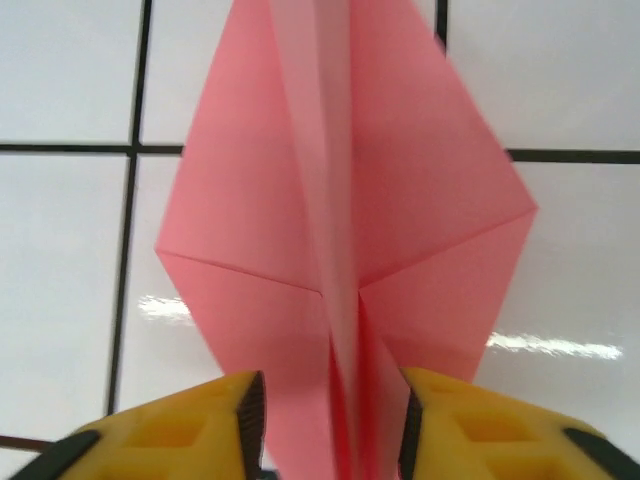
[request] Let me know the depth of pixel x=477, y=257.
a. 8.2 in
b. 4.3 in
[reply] b
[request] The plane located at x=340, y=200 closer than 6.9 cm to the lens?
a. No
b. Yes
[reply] a
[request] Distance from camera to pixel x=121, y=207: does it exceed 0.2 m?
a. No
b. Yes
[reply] a
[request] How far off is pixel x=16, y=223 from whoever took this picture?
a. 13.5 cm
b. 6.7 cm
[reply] a
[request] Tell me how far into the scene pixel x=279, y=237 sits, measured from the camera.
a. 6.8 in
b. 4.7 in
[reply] b
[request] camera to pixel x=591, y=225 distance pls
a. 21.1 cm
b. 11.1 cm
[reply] b
